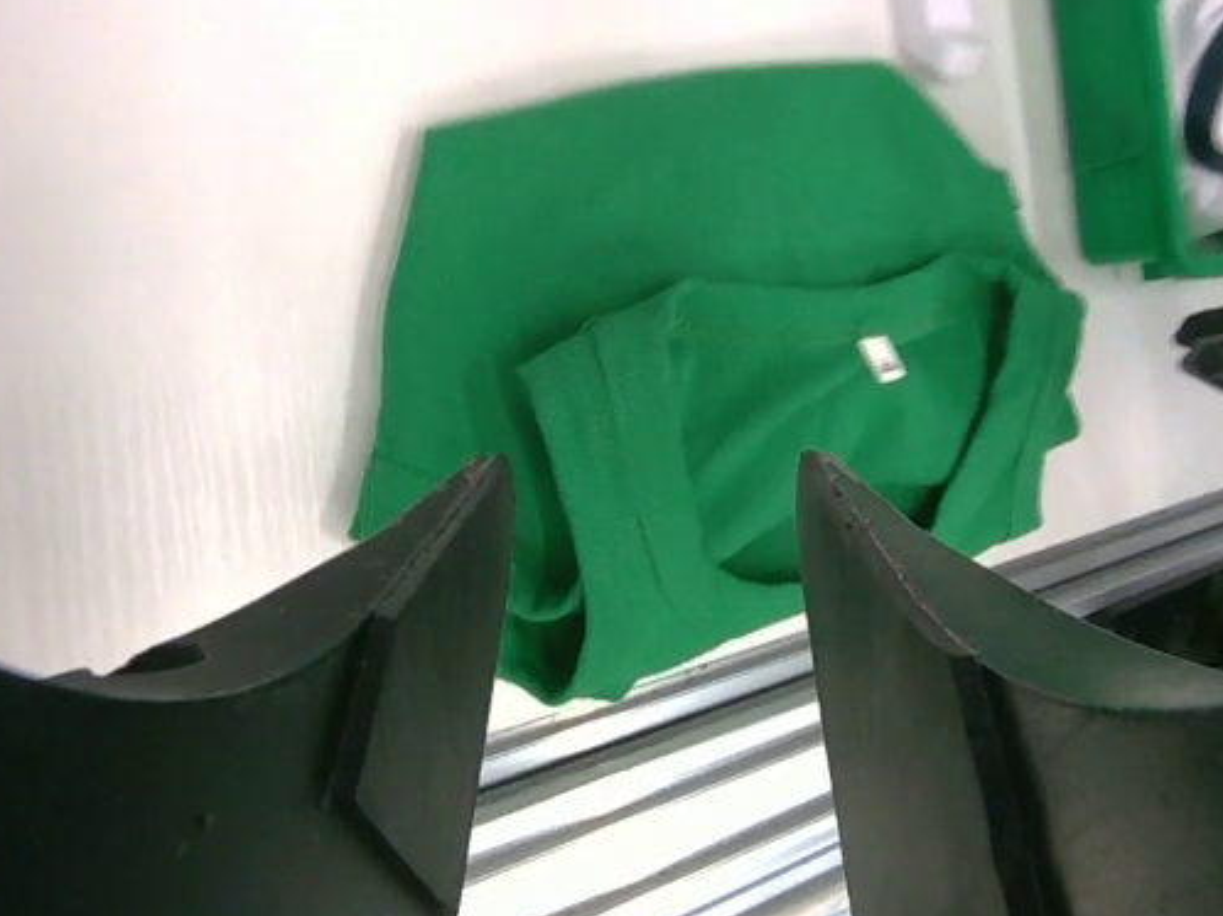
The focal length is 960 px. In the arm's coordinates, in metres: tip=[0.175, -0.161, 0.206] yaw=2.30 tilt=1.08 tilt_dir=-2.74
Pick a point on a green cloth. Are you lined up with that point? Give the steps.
Green cloth: pixel (647, 273)
Going straight down, the gripper lands at: (378, 474)
Error right in the image ≈ 0.092 m
Error up in the image ≈ 0.071 m
Image right, in the arm's axes = (cos(yaw), sin(yaw)) = (cos(2.30), sin(2.30)) = (-0.666, 0.746)
Image up, in the arm's axes = (-sin(yaw), cos(yaw)) = (-0.746, -0.666)
Move = error right · image right + error up · image up = 0.092 · (-0.666, 0.746) + 0.071 · (-0.746, -0.666) = (-0.114, 0.021) m
Target = tip + move = (0.175, -0.161) + (-0.114, 0.021) = (0.061, -0.140) m
Distance to move = √((-0.114)² + 0.021²) = 0.116 m
Lined up (within 0.02 m)? 0.116 ≥ 0.02, so no
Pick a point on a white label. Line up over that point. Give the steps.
White label: pixel (882, 359)
Going straight down, the gripper lands at: (378, 474)
Error right in the image ≈ 0.180 m
Error up in the image ≈ 0.041 m
Image right, in the arm's axes = (cos(yaw), sin(yaw)) = (cos(2.30), sin(2.30)) = (-0.666, 0.746)
Image up, in the arm's axes = (-sin(yaw), cos(yaw)) = (-0.746, -0.666)
Move = error right · image right + error up · image up = 0.180 · (-0.666, 0.746) + 0.041 · (-0.746, -0.666) = (-0.150, 0.107) m
Target = tip + move = (0.175, -0.161) + (-0.150, 0.107) = (0.025, -0.054) m
Distance to move = √((-0.150)² + 0.107²) = 0.184 m
Lined up before moving (within 0.02 m)? 0.184 ≥ 0.02, so no
